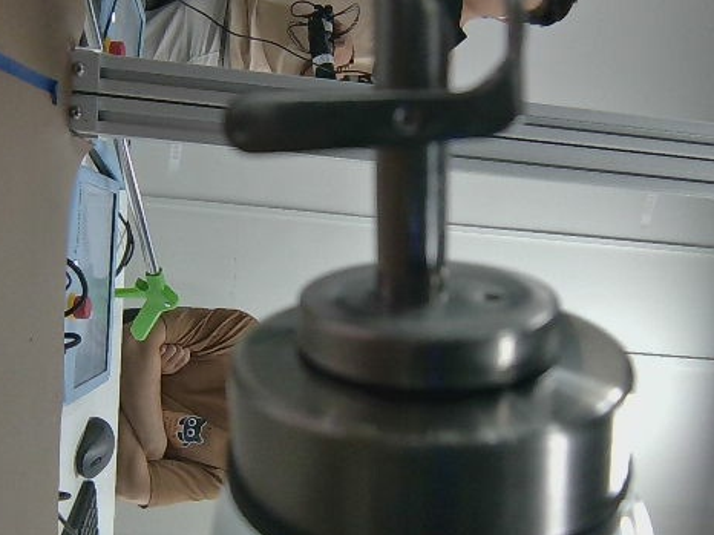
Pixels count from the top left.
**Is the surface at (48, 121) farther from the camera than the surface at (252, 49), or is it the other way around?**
the surface at (252, 49)

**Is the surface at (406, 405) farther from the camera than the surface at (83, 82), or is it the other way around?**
the surface at (83, 82)

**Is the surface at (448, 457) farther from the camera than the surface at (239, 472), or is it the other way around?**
the surface at (239, 472)

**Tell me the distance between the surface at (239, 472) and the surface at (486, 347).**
9.5 centimetres

